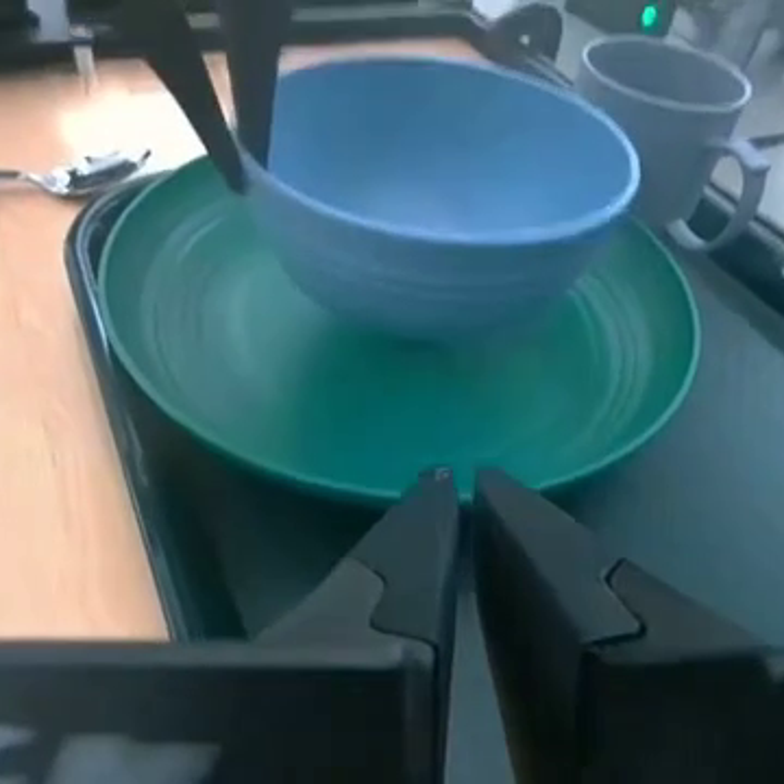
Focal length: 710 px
What's the vertical misalignment between the gripper heading and the mug, seen in the wrist cam? Should be 55 mm up.
How far apart sideways are the gripper tips and the green plate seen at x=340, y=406, and in what direction? Close to 35 mm left.
How far forward is the bowl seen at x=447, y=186, measured from the fingertips along where the gripper points? Roughly 231 mm ahead of the tips.
Is the mug to your left, gripper-wise? (yes/no) No
